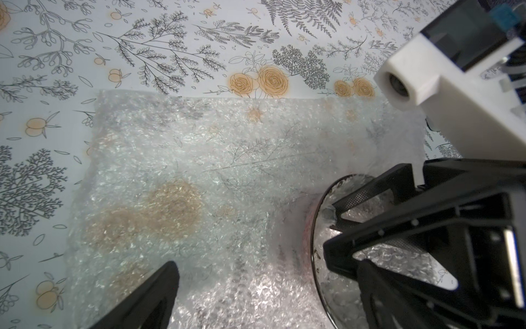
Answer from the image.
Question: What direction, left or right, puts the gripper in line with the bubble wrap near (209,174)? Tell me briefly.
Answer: Should be left.

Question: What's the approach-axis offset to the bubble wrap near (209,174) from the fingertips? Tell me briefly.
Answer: 0.088 m more.

